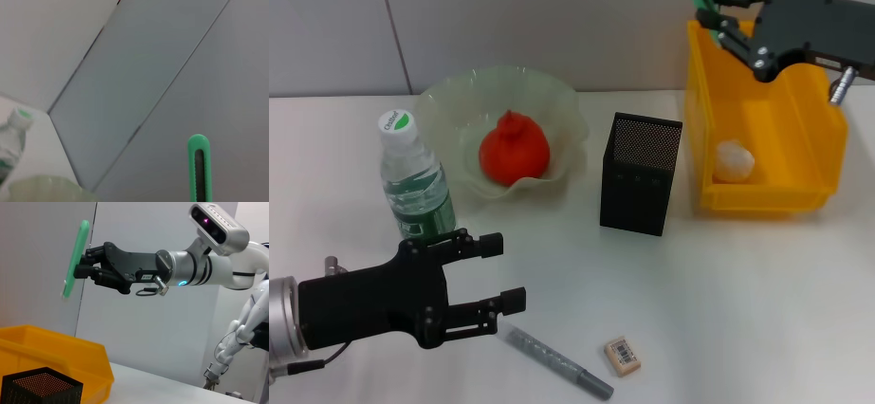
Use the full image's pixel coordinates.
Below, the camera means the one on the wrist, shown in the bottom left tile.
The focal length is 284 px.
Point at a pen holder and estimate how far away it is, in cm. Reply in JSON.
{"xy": [39, 400], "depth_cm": 31.3}
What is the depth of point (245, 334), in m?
1.857
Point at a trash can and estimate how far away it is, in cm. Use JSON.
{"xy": [39, 356], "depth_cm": 44.0}
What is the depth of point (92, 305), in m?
0.911
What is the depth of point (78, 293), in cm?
89.5
